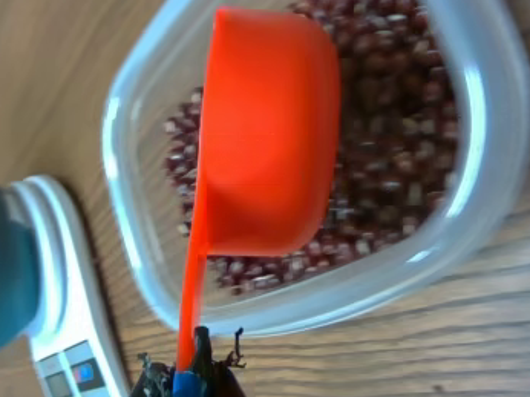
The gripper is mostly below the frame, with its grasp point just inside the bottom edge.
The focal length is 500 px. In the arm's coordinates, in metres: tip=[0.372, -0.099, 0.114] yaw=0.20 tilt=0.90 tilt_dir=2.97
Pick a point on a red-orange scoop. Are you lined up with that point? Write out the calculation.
Red-orange scoop: pixel (270, 112)
Spot straight below the gripper: (476, 278)
Offset right in the picture ≈ -0.002 m
Offset up in the picture ≈ 0.054 m
Picture right, in the arm's axes = (cos(yaw), sin(yaw)) = (cos(0.20), sin(0.20)) = (0.980, 0.199)
Picture up, in the arm's axes = (-sin(yaw), cos(yaw)) = (-0.199, 0.980)
Move = offset right × picture right + offset up × picture up = -0.002 × (0.980, 0.199) + 0.054 × (-0.199, 0.980) = (-0.013, 0.053) m
New position = tip + move = (0.372, -0.099) + (-0.013, 0.053) = (0.359, -0.046) m
Distance to move = √((-0.013)² + 0.053²) = 0.055 m
Lined up (within 0.02 m)? 0.055 ≥ 0.02, so no
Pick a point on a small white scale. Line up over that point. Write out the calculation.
Small white scale: pixel (81, 379)
Spot straight below the gripper: (476, 278)
Offset right in the picture ≈ -0.297 m
Offset up in the picture ≈ -0.150 m
Picture right, in the arm's axes = (cos(yaw), sin(yaw)) = (cos(0.20), sin(0.20)) = (0.980, 0.199)
Picture up, in the arm's axes = (-sin(yaw), cos(yaw)) = (-0.199, 0.980)
Move = offset right × picture right + offset up × picture up = -0.297 × (0.980, 0.199) + (-0.150) × (-0.199, 0.980) = (-0.261, -0.206) m
New position = tip + move = (0.372, -0.099) + (-0.261, -0.206) = (0.111, -0.305) m
Distance to move = √((-0.261)² + (-0.206)²) = 0.333 m
Lined up to begin with (within 0.02 m)? 0.333 ≥ 0.02, so no
